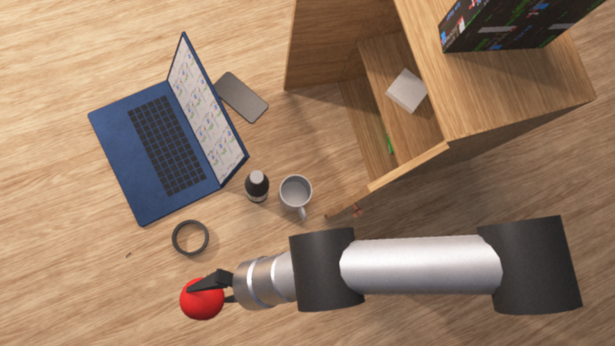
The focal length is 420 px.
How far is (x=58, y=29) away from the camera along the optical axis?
119.7 centimetres

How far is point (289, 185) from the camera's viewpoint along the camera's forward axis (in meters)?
1.176

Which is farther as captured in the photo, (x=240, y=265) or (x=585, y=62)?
(x=585, y=62)

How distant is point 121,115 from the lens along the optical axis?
1156 millimetres

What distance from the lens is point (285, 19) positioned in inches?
50.38

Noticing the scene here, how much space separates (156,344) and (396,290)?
77.3cm

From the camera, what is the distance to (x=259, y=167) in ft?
3.876

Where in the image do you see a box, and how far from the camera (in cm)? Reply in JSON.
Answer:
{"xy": [407, 90], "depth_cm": 98.2}

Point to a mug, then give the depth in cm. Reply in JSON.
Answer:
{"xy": [295, 194], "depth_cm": 117.3}

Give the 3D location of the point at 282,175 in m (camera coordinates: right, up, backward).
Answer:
(-0.069, -0.007, -1.184)

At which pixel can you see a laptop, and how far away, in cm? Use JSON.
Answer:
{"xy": [170, 139], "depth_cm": 115.6}

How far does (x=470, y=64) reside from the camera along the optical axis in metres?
0.761

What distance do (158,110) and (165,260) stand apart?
40.7cm

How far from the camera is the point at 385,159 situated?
1220 mm

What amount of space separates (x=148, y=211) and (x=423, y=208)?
0.753 meters

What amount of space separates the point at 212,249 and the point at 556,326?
97.1 centimetres

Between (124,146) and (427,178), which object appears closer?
(124,146)

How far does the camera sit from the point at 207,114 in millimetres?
1059

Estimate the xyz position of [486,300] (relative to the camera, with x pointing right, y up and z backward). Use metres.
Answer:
(0.497, -0.353, -1.176)
